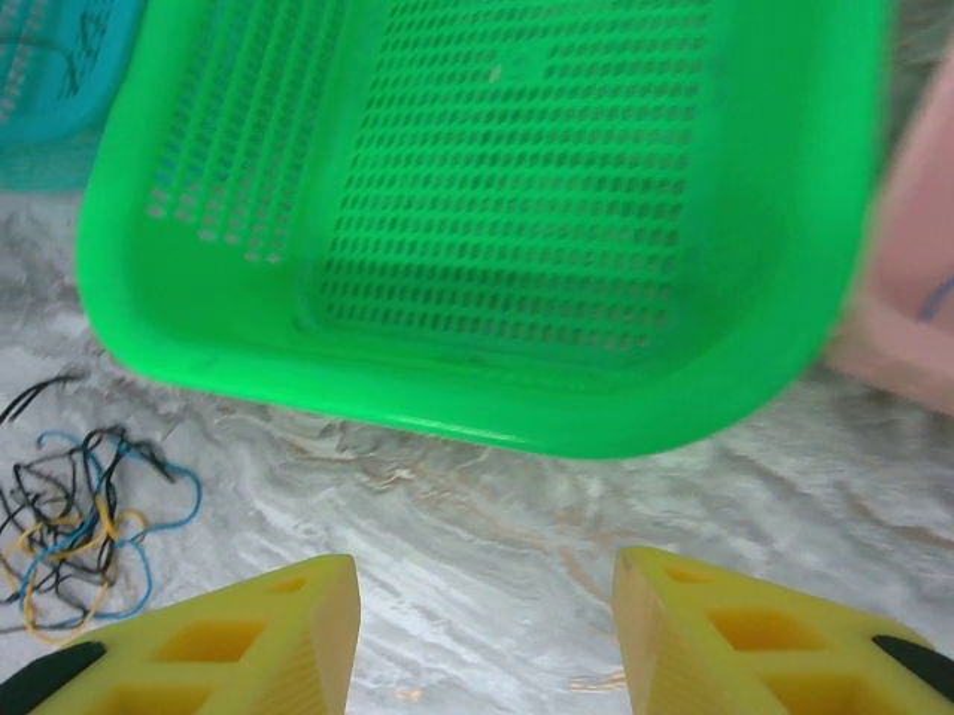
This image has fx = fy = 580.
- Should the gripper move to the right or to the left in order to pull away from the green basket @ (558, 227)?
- left
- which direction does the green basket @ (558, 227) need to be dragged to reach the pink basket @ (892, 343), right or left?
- right
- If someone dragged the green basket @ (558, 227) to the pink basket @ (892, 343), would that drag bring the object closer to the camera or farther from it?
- closer
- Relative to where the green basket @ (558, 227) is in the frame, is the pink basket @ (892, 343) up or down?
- down
